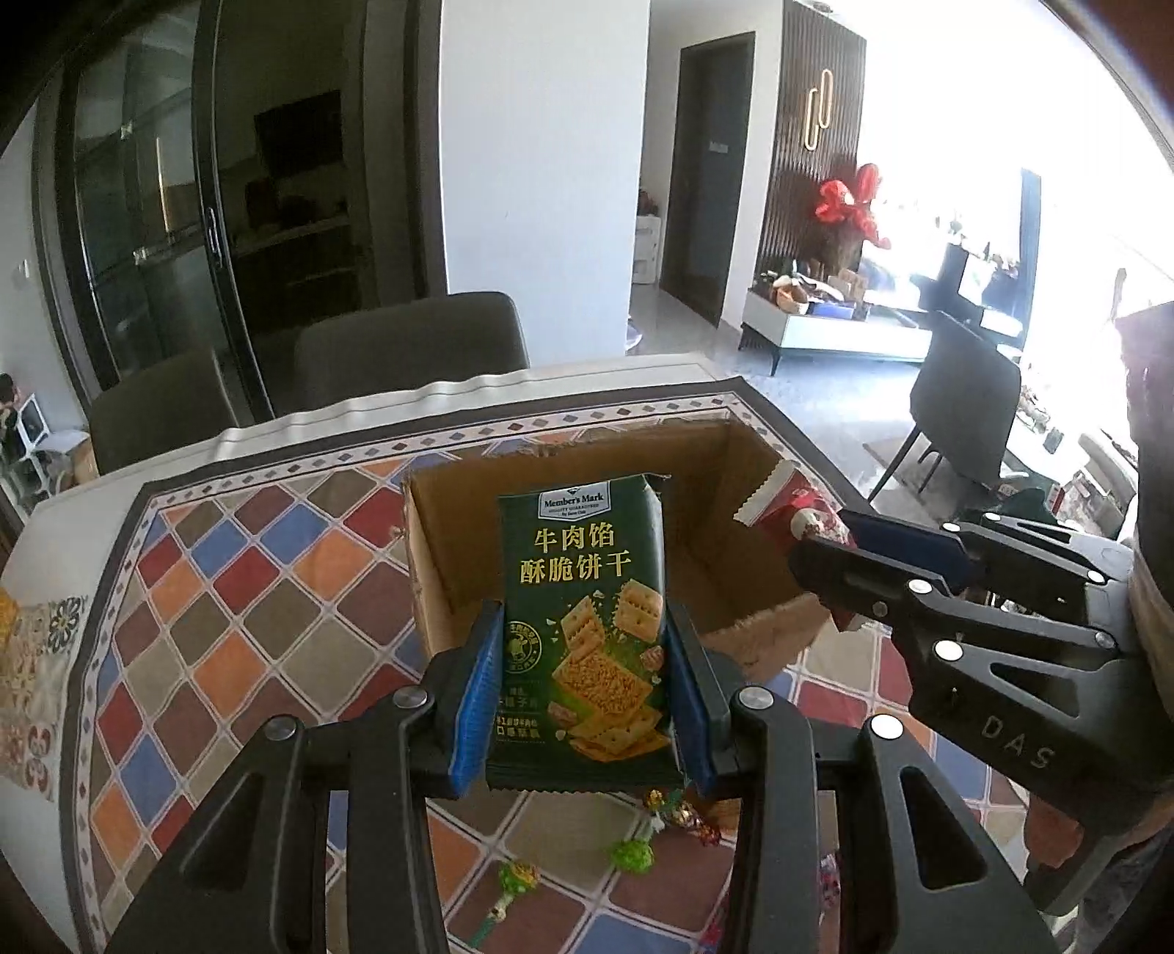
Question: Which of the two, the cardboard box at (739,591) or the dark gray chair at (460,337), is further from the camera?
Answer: dark gray chair

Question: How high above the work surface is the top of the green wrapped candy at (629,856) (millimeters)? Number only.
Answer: 23

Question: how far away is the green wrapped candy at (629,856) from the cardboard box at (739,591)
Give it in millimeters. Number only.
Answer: 223

